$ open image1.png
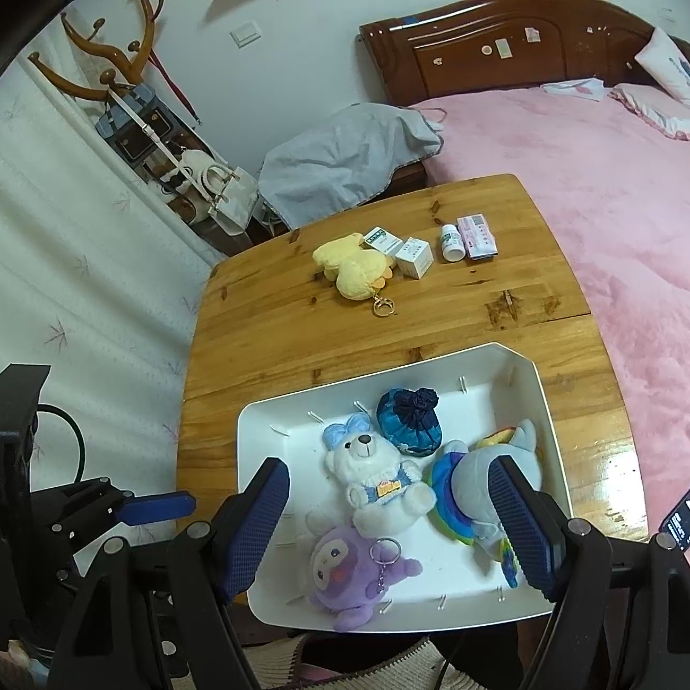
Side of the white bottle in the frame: right.
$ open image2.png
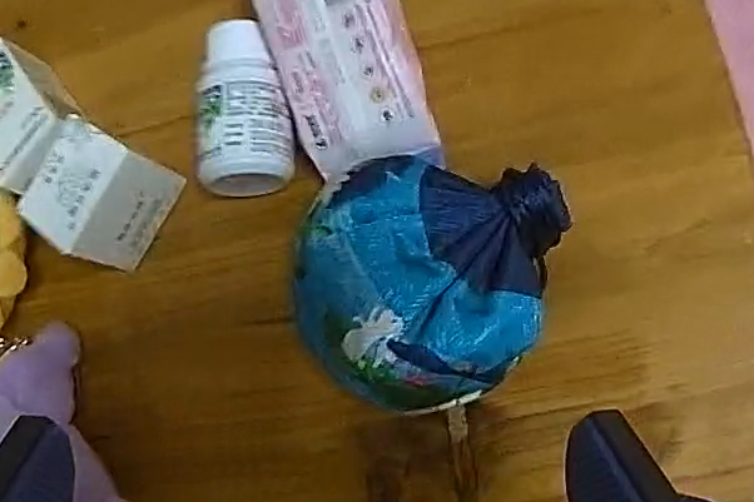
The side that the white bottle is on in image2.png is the left.
